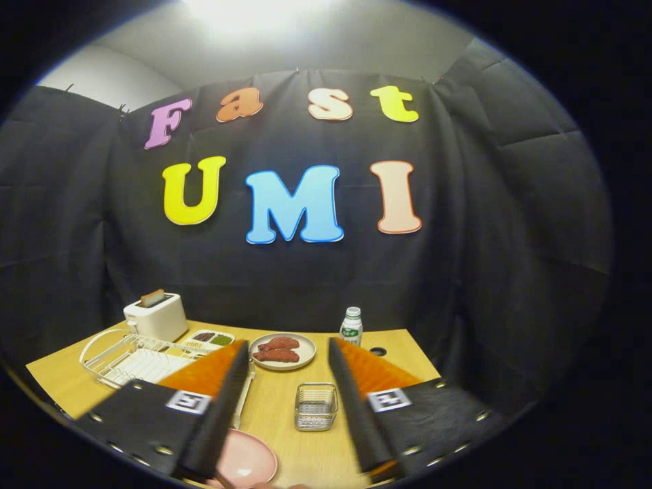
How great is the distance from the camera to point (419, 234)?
73.5 cm

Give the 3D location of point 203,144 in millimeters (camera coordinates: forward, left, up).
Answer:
(733, 486, 490)

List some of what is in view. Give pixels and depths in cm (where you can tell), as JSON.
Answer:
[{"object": "white wire dish rack", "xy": [132, 358]}, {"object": "white toaster", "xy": [156, 316], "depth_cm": 47.2}, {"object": "wooden table", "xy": [285, 421]}, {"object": "small wire basket", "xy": [316, 406]}, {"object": "pink plate", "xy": [248, 460]}, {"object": "small white bottle", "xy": [352, 327], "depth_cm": 49.7}]

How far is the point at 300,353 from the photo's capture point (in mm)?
564

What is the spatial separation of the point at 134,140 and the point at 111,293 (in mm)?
946

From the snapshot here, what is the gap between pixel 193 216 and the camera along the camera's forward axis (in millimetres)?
737

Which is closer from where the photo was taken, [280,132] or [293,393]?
[293,393]

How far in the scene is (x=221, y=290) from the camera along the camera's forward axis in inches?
29.20

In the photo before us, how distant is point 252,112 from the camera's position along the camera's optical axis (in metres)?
0.730

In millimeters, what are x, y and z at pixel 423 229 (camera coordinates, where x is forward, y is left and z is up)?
(735, -347, 64)

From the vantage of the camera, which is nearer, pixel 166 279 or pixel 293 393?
pixel 293 393

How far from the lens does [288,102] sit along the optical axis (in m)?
0.729

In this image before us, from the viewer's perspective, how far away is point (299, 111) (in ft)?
2.393

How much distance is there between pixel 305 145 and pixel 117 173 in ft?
3.292

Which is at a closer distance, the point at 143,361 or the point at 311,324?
the point at 143,361

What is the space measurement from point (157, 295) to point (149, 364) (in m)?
0.276

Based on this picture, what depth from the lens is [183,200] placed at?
2.409 feet

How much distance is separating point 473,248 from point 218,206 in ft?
3.135
